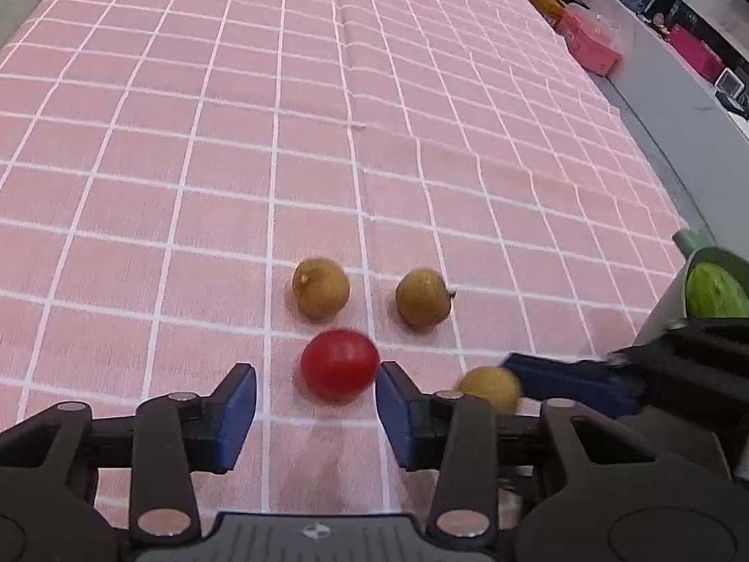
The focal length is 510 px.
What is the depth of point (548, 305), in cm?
27.1
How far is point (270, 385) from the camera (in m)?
0.198
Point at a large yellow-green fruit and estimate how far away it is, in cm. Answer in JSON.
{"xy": [715, 294], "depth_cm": 16.9}
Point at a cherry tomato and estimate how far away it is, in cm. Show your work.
Position in the image: (341, 359)
Opposite edges: (311, 391), (366, 336)
Span in the image = sqrt((366 - 311)^2 + (391 - 336)^2) = 78 px
Physical span: about 3.1 cm
Distance from the camera = focal length * physical span / span in the image = 510 * 3.1 / 78 = 20.3 cm
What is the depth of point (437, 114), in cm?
36.2
